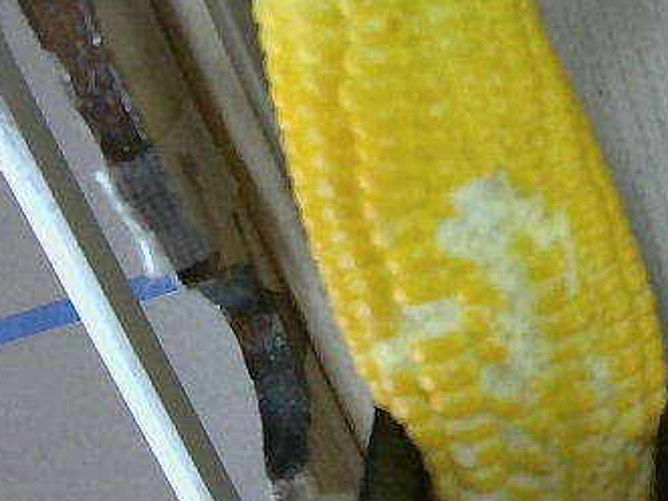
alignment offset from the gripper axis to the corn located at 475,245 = left 1.0 centimetres, up 4.1 centimetres
